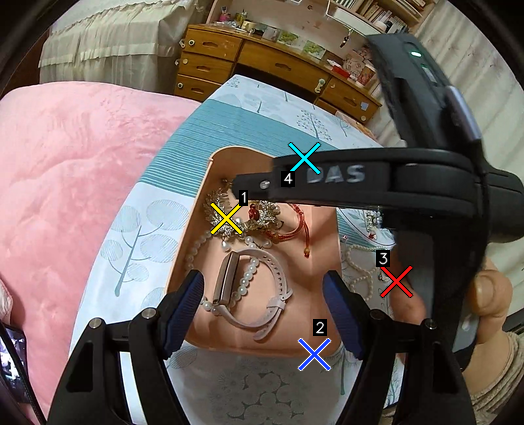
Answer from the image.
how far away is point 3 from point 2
about 0.082 m
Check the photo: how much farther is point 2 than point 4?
about 0.045 m
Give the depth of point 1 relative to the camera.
about 0.184 m
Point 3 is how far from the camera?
about 0.084 m
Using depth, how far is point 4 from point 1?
about 0.120 m
